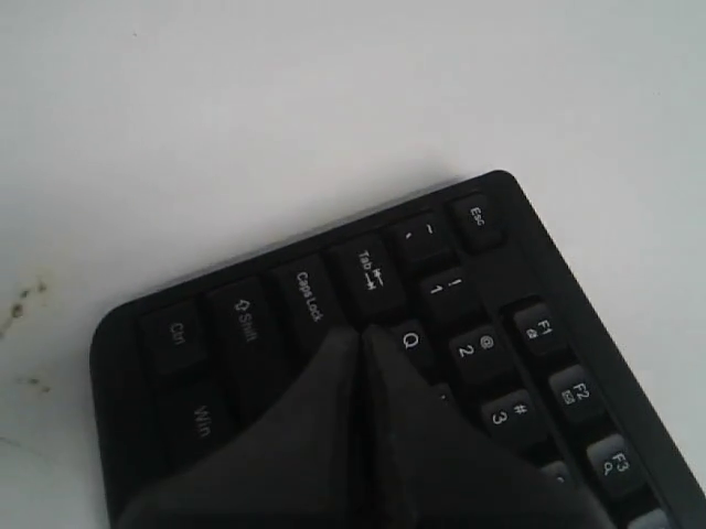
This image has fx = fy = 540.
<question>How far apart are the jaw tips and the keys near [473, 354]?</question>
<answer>0.045 m from the fingertips.</answer>
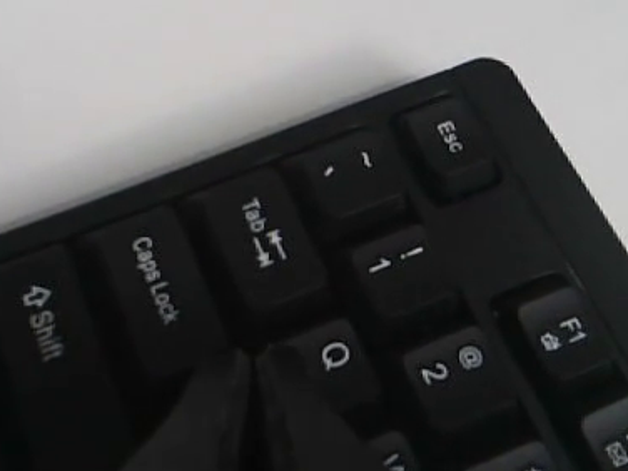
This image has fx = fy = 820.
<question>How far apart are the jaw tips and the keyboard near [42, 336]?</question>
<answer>0.038 m from the fingertips.</answer>
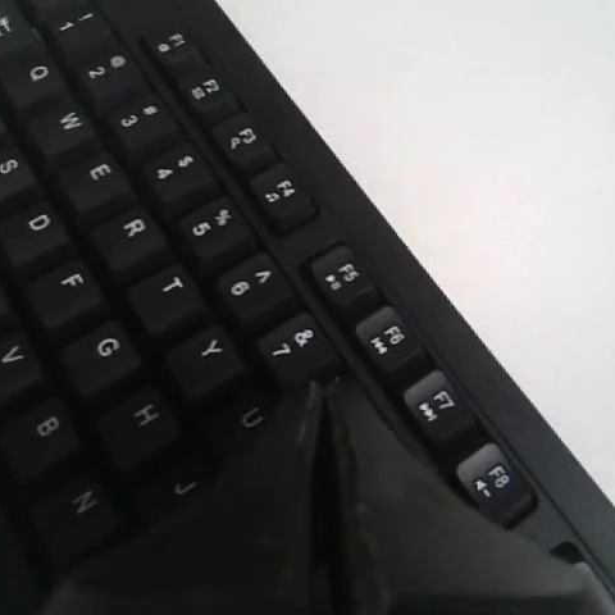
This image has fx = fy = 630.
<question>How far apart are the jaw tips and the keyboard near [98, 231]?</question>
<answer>0.080 m from the fingertips.</answer>
